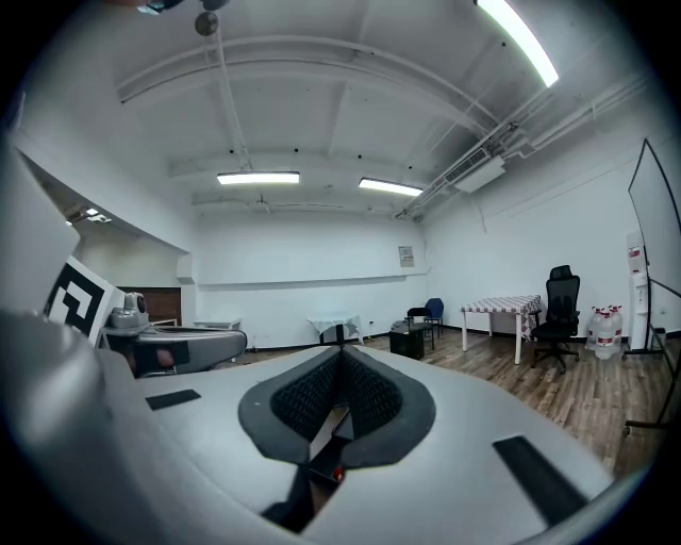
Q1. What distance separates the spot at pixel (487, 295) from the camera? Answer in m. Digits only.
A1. 2.65

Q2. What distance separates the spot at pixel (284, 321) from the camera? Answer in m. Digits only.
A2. 3.48

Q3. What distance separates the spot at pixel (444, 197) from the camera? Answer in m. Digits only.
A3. 3.58

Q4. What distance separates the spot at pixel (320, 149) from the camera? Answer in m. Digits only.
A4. 2.48

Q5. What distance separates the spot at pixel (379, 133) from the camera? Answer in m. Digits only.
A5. 2.19

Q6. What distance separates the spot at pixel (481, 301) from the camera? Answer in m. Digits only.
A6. 2.41

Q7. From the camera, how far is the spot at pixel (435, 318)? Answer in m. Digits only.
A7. 3.27

